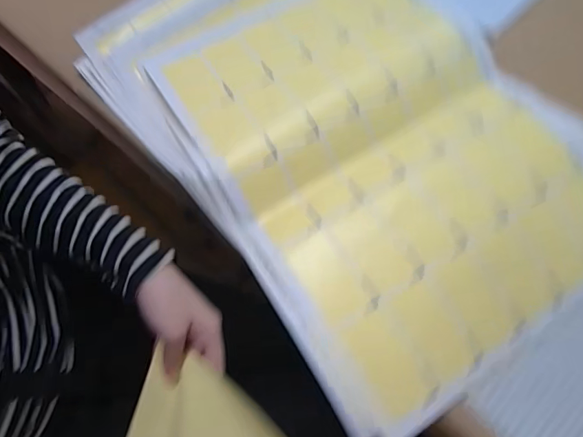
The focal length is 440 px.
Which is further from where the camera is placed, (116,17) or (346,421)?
(116,17)

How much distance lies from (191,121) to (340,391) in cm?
28.5

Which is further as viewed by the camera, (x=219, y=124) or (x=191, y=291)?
(x=219, y=124)

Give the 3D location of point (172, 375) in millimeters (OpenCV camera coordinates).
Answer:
(-111, 142, 402)

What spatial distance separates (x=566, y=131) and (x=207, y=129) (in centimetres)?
35.1

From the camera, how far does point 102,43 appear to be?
45.5 cm

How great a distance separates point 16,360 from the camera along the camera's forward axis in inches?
15.23

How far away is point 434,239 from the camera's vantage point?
41.3 centimetres

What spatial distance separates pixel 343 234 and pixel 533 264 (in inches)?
6.48

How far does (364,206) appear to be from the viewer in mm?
426

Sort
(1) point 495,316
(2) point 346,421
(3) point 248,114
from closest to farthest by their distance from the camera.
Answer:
(2) point 346,421
(1) point 495,316
(3) point 248,114

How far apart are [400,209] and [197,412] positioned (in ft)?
0.853

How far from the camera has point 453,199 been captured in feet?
1.399

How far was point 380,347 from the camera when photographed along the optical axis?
1.253ft

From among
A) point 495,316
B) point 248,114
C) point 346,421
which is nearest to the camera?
point 346,421

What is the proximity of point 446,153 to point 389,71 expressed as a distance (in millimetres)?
100

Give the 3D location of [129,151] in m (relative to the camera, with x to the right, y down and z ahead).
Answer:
(-0.192, -0.079, 0.496)

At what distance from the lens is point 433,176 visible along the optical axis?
17.07 inches

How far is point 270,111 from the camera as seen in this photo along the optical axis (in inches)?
17.49

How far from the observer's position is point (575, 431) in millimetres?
394

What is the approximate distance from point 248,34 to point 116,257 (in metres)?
0.281

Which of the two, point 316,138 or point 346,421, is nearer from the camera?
point 346,421

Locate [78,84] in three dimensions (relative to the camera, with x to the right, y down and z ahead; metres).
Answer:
(-0.243, -0.154, 0.469)
